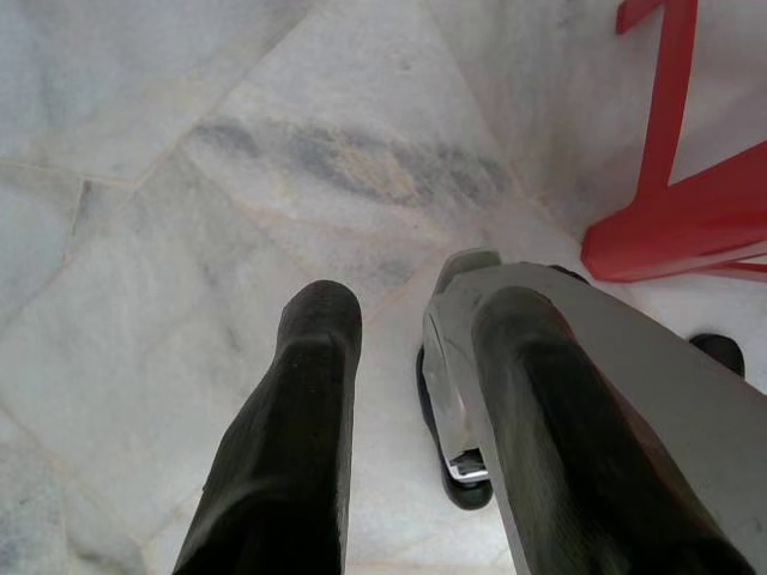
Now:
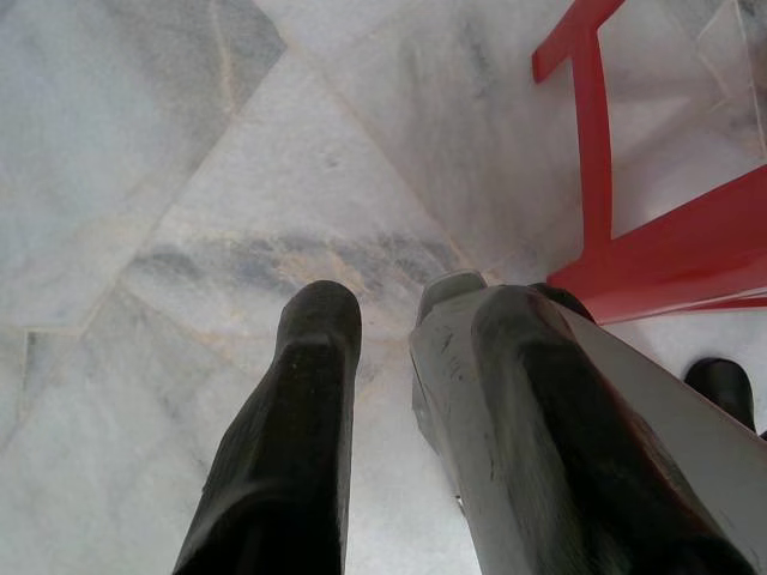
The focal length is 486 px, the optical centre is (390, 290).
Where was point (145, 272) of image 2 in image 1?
[206, 141]
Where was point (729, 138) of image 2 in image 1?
out of view
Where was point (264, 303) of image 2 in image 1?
[316, 191]
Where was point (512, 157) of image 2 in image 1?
[582, 91]
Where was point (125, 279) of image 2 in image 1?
[185, 145]
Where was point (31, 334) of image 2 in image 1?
[87, 183]
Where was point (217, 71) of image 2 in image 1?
out of view
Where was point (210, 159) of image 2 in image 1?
[286, 41]
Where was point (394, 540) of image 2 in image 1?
[400, 435]
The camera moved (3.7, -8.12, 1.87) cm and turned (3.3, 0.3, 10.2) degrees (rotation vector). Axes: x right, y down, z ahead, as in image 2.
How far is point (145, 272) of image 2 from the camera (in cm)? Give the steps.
In image 1: (206, 141)
Lens distortion: small
Without the rotation = (206, 141) rotated by (-3.3, -0.3, -10.2) degrees = (185, 205)
Disparity in y = 205 - 272 = -67 px
Pixels from centre = 205 - 290 = -85 px
Depth = (focal length * move down - pixels from centre * move ahead) / disparity = (486 * (-8.12) - (-85) * 1.87) / (-67) = (-3946.32 - (-158.95)) / (-67) = -3787.37 / (-67) = 56.5 cm
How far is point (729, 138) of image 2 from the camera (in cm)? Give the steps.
In image 1: out of view, so can't triangulate
Depth by eye ≈ 54.0 cm
